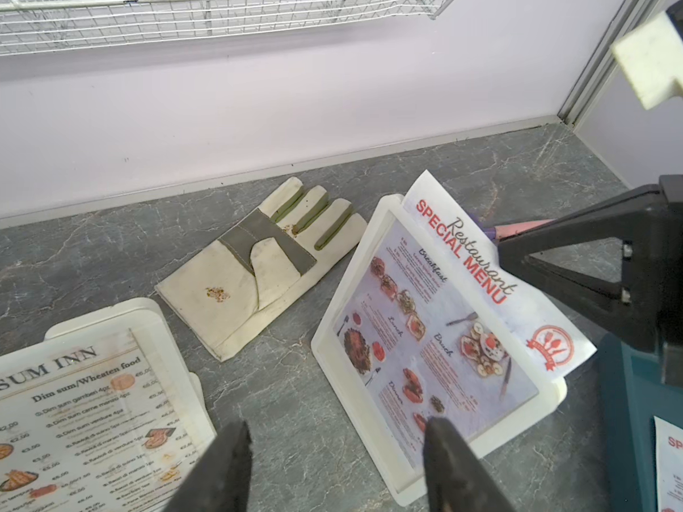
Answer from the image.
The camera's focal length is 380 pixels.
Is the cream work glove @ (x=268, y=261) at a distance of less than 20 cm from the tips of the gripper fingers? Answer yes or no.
no
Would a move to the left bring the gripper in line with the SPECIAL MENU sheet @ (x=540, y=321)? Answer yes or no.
no
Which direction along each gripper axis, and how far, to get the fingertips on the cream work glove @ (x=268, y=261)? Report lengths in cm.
left 7.7 / down 17.2 / forward 35.8
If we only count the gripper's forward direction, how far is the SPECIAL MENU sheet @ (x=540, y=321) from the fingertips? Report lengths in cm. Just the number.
10.0
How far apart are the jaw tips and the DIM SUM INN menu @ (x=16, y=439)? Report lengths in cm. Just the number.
24.6
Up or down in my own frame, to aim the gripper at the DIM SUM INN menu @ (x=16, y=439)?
down
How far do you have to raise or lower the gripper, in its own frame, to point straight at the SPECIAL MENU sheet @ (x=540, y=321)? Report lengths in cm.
down 4.8
